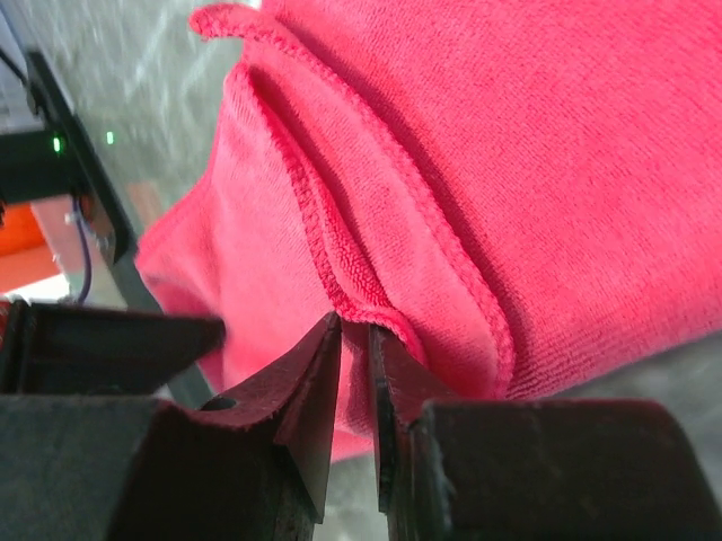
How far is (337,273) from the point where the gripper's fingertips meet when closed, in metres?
0.020

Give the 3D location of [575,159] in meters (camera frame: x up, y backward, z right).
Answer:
(0.022, -0.088, 0.041)

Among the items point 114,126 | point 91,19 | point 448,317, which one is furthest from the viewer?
point 114,126

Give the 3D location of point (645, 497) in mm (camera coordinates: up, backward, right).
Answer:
(-15, -29, 19)

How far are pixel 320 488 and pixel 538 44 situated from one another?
0.107 m

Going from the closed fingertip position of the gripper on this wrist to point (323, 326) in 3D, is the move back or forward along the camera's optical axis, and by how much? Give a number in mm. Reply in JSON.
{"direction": "back", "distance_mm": 20}

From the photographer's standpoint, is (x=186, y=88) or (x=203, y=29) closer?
(x=203, y=29)

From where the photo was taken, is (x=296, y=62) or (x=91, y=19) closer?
(x=296, y=62)

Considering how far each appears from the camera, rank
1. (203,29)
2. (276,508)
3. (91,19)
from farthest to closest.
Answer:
(91,19) > (203,29) > (276,508)

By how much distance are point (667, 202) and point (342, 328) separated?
9.7 cm

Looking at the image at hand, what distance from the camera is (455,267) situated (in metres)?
0.111

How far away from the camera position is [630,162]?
0.081m

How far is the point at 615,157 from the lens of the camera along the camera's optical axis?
0.083 metres

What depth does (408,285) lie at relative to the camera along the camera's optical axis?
0.125 m

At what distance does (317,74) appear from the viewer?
12.6 centimetres

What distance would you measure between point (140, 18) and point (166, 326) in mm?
156

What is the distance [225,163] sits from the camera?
169 mm

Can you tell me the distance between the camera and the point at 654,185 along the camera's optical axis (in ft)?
0.262

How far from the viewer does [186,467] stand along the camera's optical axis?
0.039 metres

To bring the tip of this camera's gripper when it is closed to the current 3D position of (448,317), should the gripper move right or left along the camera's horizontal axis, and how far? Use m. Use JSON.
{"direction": "right", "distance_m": 0.026}

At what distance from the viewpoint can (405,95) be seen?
0.366ft

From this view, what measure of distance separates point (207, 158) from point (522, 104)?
170 mm

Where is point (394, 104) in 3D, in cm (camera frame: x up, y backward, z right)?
(4.2, -11.4, 0.6)

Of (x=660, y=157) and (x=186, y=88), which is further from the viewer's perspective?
(x=186, y=88)

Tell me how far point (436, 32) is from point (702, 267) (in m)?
0.073

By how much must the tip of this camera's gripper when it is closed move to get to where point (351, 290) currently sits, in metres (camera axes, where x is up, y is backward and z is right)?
(0.012, 0.012, 0.000)

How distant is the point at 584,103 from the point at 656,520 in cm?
7.6
